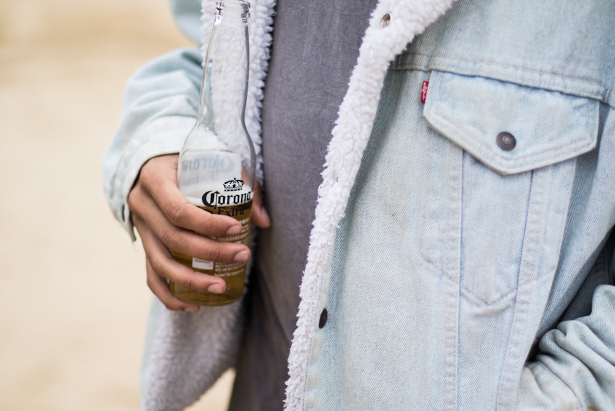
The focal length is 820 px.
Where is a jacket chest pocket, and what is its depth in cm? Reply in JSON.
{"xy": [500, 180], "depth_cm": 59.1}
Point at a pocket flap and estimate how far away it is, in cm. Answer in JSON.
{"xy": [513, 116], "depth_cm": 59.3}
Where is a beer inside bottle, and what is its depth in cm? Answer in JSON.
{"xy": [217, 267], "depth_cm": 70.5}
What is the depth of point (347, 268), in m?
0.648
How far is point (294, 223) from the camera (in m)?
0.719
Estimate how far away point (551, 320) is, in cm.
63.4
